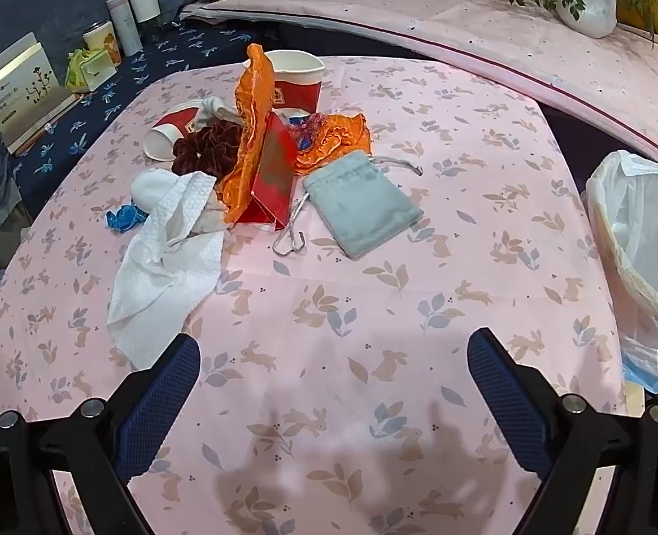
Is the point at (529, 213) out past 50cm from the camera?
No.
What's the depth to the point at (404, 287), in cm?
26.1cm.
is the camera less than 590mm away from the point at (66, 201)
Yes.
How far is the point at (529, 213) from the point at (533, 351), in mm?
136mm.
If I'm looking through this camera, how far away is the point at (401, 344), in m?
0.237m.
